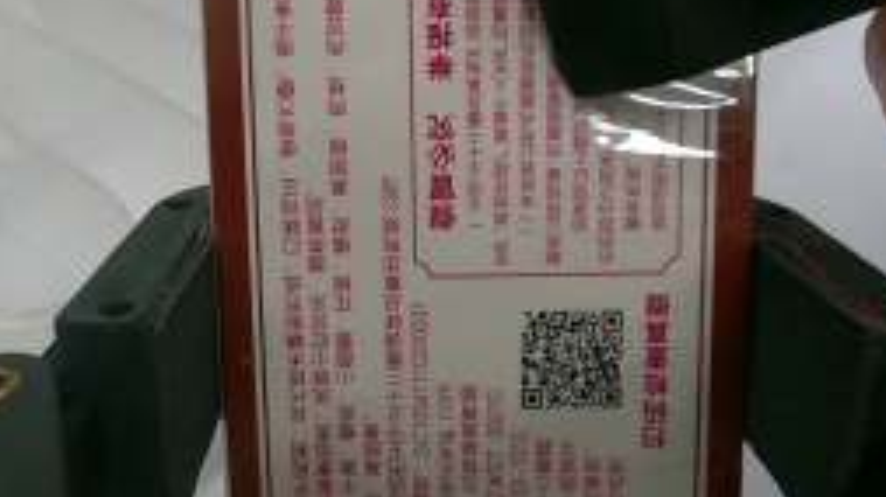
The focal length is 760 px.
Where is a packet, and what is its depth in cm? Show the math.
Pixel: (488, 229)
Edges: (215, 196), (751, 196)
Size in the image = 751 − 215 = 536 px
Real size ≈ 5.3 cm
Depth = focal length × real size / size in the image = 760 × 5.3 / 536 = 7.5 cm
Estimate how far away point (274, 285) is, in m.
0.08
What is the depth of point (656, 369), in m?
0.08
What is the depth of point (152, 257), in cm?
7.3
